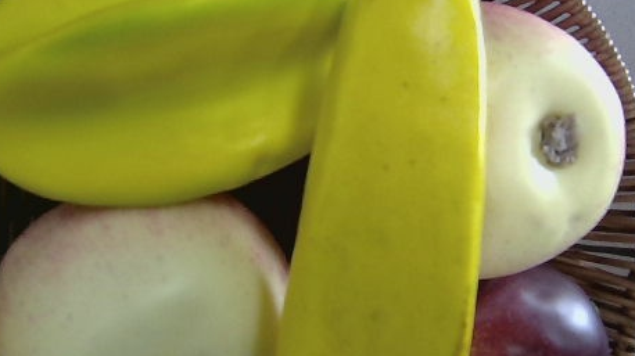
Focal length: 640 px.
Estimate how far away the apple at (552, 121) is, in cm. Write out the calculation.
Actual span ~ 6.2 cm
Edge pixels: (552, 257), (553, 25)
Span in the image = sqrt((553 - 552)**2 + (257 - 25)**2) = 232 px
Distance = focal length * actual span / span in the image = 640 * 6.2 / 232 = 17.1 cm
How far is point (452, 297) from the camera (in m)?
0.125
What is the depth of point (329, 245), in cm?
12.7
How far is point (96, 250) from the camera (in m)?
0.142
